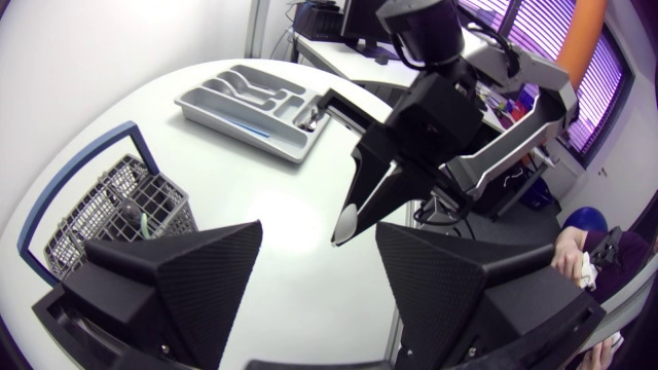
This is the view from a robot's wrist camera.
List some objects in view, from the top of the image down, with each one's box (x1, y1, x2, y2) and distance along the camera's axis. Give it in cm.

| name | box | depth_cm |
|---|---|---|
| black computer monitor | [341, 0, 399, 60] | 103.1 |
| white desk | [295, 33, 418, 89] | 106.1 |
| white desk | [0, 60, 395, 370] | 30.7 |
| gray cutlery tray | [175, 65, 330, 162] | 58.8 |

